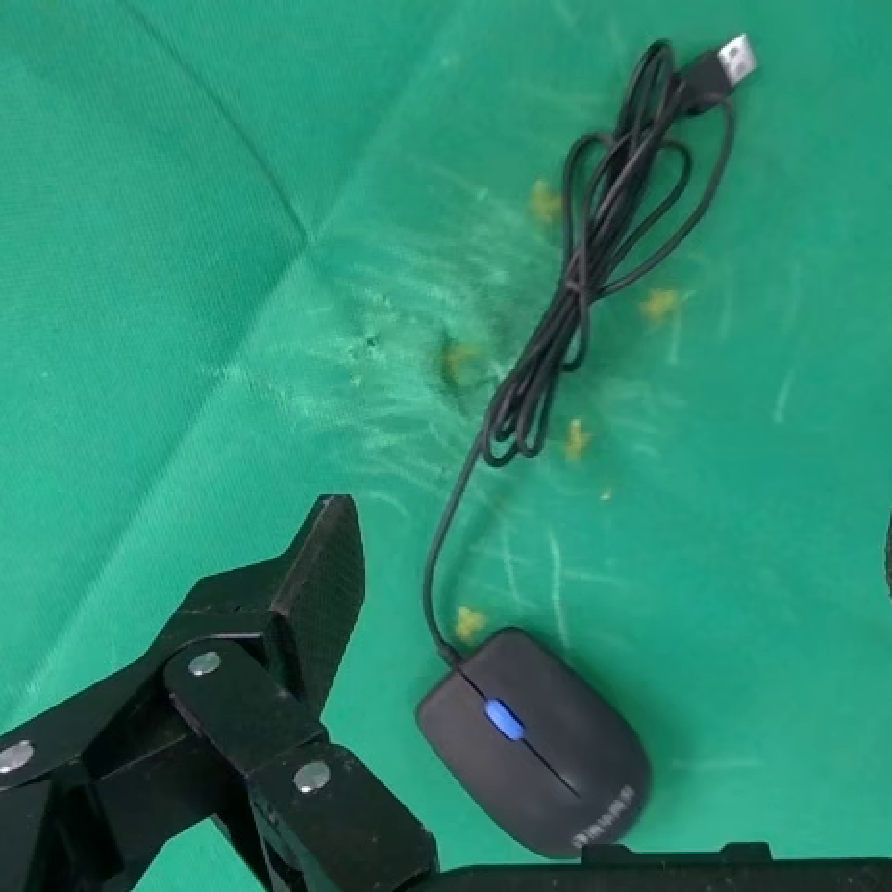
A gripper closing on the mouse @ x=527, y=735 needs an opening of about 2.3 inches.
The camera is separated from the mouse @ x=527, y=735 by 12.2 inches.
